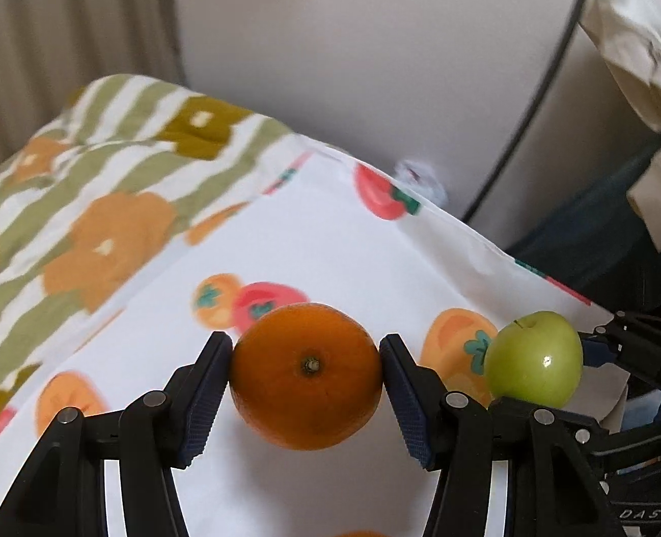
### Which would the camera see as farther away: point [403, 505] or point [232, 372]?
point [403, 505]

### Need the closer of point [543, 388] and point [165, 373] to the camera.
point [543, 388]

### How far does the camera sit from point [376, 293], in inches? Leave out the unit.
10.3

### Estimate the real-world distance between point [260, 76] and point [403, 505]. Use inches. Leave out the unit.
41.1

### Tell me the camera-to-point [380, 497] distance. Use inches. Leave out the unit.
6.8

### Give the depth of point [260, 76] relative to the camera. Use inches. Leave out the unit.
32.7

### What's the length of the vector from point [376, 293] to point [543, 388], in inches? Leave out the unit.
6.5

